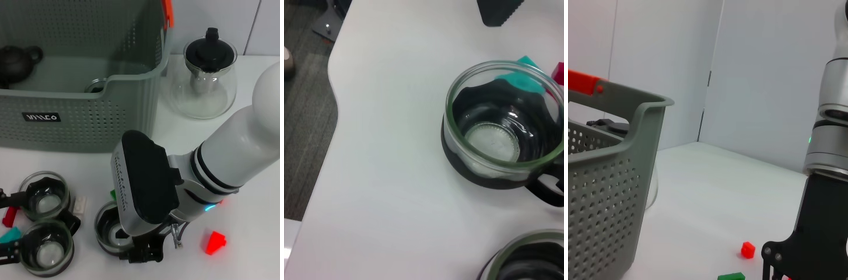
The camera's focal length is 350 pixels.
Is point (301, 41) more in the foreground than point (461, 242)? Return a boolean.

False

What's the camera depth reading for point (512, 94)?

0.25m.

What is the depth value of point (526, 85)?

0.24m.

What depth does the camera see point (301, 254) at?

0.22m.

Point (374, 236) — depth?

0.23m.

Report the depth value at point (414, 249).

0.22m.

